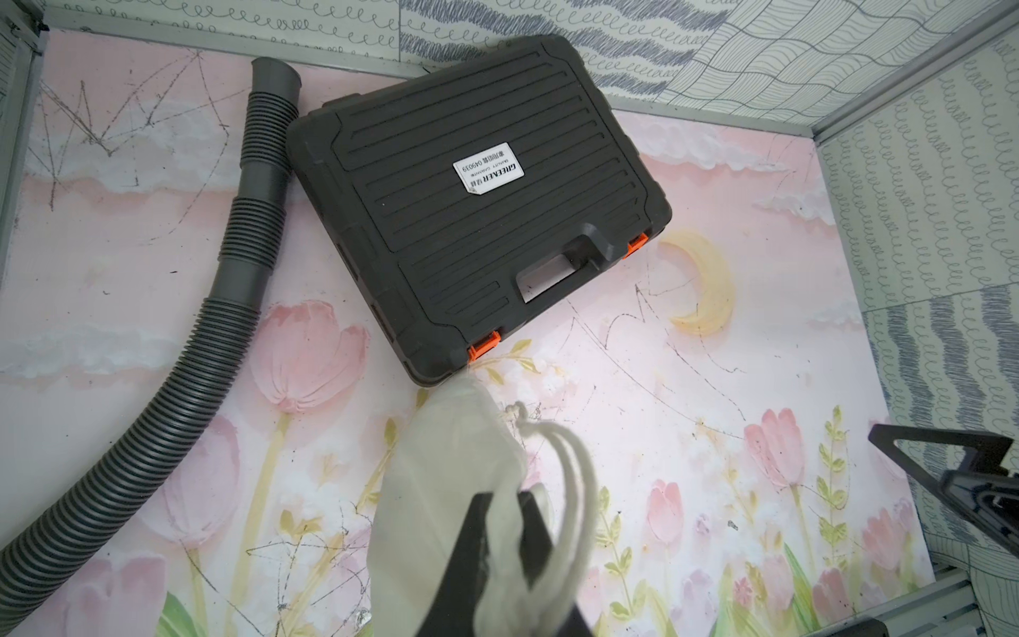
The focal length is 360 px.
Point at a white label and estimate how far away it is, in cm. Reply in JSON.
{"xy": [490, 169], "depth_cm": 38.6}
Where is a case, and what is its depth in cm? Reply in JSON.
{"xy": [437, 246], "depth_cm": 34.9}
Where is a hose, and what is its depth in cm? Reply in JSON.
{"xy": [108, 502], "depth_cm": 27.6}
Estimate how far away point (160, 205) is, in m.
0.362
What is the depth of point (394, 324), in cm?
32.9
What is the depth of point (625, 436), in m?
0.449
